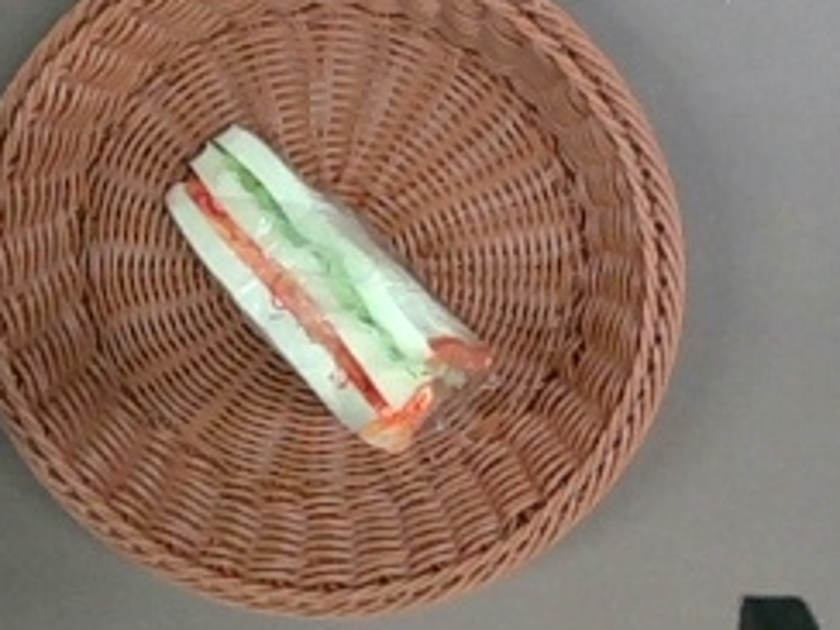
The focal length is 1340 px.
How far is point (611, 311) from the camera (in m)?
0.57
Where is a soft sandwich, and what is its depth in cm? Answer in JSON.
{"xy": [328, 290], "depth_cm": 49.6}
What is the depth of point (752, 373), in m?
0.60
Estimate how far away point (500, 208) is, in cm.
57.4
